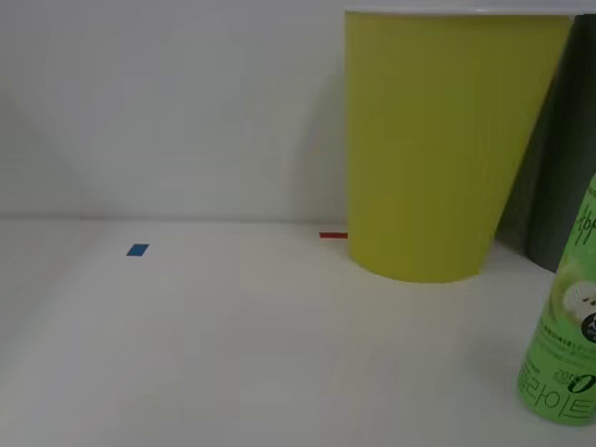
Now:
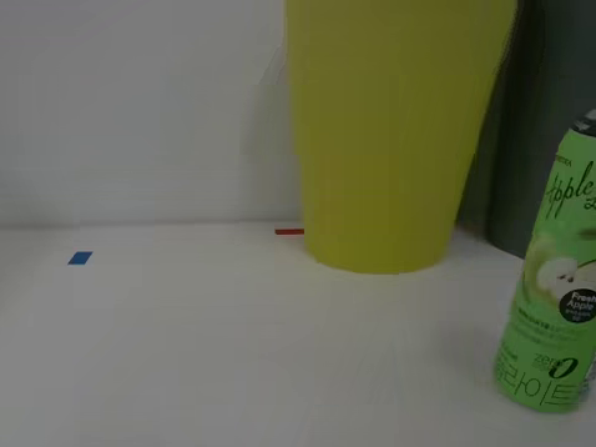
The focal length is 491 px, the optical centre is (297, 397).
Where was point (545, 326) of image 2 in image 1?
[567, 343]
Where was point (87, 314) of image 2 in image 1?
[144, 302]
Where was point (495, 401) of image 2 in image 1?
[516, 410]
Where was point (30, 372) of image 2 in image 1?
[92, 352]
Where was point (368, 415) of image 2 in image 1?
[396, 413]
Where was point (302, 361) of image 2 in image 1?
[338, 360]
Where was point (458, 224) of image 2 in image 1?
[497, 238]
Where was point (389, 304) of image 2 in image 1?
[424, 311]
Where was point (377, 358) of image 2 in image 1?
[408, 362]
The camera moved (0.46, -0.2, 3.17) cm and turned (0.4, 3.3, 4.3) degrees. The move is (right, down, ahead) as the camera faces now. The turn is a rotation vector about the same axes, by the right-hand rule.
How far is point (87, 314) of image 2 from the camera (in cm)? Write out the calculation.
Match in image 1: (144, 302)
Lens distortion: small
Without the rotation = (144, 302) rotated by (-0.4, -3.3, -4.3) degrees = (106, 317)
Parallax in x = 106 - 87 = 19 px
Pixels from centre = 106 - 297 = -191 px
Depth = (focal length · move right - pixels from centre · move ahead) / parallax = (491 · 0.46 - (-191) · 3.17) / 19 = (225.86 - (-605.47)) / 19 = 831.33 / 19 = 43.8 cm
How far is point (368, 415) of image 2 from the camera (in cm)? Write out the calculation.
Match in image 1: (396, 413)
Lens distortion: small
Without the rotation = (396, 413) rotated by (-0.4, -3.3, -4.3) degrees = (368, 410)
Parallax in y = 410 - 415 = -5 px, too small to triangulate
Estimated depth ≈ 32.6 cm
